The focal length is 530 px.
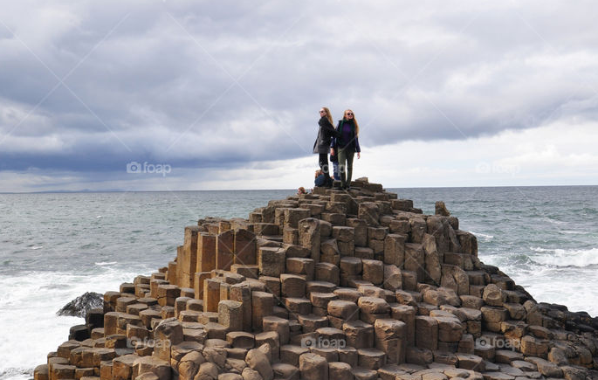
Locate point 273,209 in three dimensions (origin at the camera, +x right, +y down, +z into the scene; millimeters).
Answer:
(-539, 413, 11269)

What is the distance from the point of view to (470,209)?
63.5 metres

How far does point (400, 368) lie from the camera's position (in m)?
7.95

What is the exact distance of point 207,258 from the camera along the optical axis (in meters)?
9.94

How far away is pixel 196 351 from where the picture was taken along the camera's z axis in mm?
7303

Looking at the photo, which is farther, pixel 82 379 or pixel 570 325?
pixel 570 325

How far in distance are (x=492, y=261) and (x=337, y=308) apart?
75.0 feet

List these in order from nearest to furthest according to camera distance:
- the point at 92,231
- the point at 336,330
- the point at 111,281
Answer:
the point at 336,330, the point at 111,281, the point at 92,231

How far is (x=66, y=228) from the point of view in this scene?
50.5 meters

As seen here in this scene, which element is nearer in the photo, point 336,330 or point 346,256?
point 336,330

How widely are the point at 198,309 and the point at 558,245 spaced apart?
30875 mm

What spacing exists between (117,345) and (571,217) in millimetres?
52880

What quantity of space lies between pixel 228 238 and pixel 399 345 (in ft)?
11.4

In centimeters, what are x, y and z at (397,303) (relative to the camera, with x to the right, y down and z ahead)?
(166, 191, 888)

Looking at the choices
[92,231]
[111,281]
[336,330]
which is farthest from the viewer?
[92,231]

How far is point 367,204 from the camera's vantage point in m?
10.4

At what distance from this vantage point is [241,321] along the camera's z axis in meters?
7.97

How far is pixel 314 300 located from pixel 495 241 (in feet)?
99.4

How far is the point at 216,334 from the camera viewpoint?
7785 millimetres

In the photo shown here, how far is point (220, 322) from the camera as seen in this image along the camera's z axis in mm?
7997

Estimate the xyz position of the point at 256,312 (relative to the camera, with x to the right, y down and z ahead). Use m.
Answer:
(-0.65, 1.88, 8.13)

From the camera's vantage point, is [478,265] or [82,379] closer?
[82,379]

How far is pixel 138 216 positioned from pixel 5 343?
49.1 m
